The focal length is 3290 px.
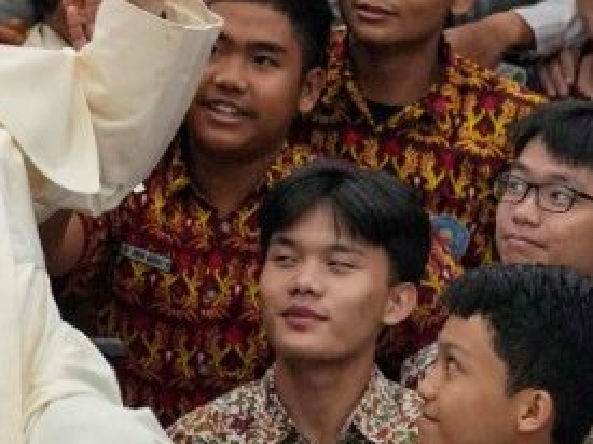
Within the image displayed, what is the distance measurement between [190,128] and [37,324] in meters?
1.09

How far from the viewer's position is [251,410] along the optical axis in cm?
590

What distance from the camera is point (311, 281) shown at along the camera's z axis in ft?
19.2

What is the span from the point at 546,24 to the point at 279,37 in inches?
33.7

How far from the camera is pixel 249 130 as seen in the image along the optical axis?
6295mm

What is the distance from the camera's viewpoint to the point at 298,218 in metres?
5.90

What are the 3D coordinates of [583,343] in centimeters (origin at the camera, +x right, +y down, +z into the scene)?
(48, 20, 554)

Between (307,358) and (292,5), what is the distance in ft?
2.79

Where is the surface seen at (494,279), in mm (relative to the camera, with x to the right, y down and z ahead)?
(336, 97, 5605)

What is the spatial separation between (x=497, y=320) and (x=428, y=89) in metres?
1.07

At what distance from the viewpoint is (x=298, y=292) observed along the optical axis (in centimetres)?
584

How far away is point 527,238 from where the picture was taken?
6.16 m

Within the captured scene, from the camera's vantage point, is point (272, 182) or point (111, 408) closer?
point (111, 408)

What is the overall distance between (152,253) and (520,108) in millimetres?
824

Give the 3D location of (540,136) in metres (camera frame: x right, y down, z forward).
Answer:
(0.46, -0.16, 6.23)

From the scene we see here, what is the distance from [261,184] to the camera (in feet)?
20.8

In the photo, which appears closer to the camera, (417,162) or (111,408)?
(111,408)

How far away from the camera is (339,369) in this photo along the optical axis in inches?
231

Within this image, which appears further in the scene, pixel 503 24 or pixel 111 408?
pixel 503 24

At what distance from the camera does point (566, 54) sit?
6.91m

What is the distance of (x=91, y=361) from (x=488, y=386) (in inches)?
26.7
